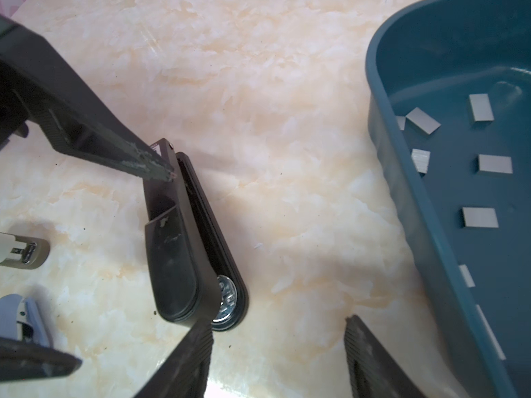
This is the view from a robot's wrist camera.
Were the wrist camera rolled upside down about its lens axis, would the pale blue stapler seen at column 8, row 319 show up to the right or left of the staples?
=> Right
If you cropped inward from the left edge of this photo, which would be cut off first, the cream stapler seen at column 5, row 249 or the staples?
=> The cream stapler
